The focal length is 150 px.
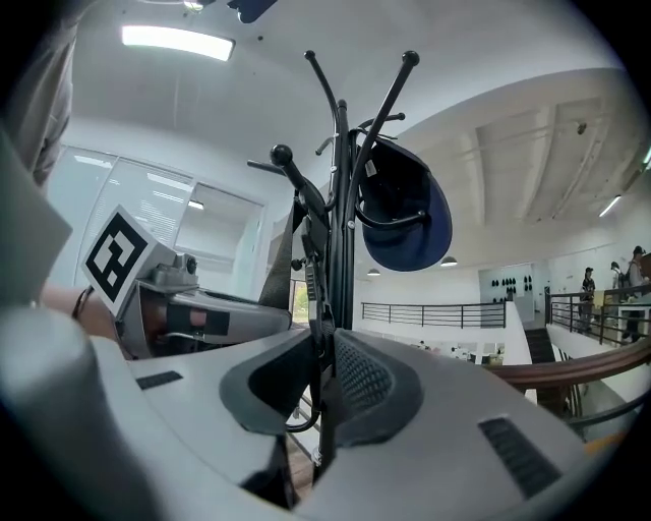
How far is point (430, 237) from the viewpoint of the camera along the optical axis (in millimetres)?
203

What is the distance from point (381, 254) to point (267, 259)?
69.10 inches

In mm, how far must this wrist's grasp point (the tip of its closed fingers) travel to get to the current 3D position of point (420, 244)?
204

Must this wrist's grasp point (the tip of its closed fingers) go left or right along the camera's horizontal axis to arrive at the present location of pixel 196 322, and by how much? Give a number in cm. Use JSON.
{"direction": "left", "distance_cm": 8.1}

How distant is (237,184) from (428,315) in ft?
22.760

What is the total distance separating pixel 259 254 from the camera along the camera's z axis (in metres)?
1.763

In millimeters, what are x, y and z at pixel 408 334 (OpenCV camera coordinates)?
(3390, 3176, 5496)

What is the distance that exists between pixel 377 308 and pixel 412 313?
5.186 feet

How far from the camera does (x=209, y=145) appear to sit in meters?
1.461

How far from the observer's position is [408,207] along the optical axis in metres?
0.253

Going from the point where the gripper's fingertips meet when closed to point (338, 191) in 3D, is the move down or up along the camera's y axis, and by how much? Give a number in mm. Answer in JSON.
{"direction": "up", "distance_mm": 142}

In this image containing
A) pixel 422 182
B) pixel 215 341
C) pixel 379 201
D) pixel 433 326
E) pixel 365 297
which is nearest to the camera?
pixel 215 341

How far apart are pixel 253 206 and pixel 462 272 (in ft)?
21.105

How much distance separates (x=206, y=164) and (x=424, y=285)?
6.968 meters

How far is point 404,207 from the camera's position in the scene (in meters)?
0.263

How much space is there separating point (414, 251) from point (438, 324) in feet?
21.875

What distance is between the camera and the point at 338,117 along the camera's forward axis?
0.840 ft

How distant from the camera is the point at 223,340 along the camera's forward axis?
9.0 centimetres

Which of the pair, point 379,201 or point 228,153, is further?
point 228,153

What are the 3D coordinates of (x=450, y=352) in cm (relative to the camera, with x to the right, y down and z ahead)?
(454.9, 350.4, 418.5)

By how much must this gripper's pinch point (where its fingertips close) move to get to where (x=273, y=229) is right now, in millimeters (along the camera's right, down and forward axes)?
(-678, -411, 1829)

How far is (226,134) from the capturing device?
1.583 metres

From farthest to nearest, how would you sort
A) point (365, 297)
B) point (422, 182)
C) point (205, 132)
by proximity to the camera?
1. point (365, 297)
2. point (205, 132)
3. point (422, 182)

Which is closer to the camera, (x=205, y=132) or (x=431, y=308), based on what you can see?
(x=205, y=132)

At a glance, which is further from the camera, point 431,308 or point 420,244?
point 431,308

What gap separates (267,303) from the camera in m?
0.150

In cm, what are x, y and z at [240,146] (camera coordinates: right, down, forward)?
(-119.1, -155.4, 172.4)
